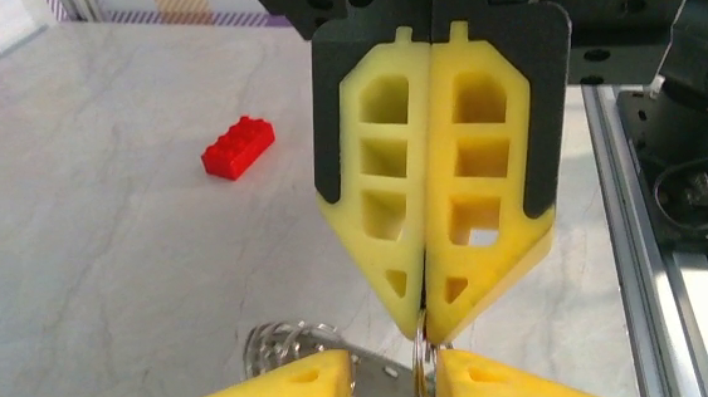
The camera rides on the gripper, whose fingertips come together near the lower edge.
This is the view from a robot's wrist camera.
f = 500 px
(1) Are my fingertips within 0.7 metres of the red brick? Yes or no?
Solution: yes
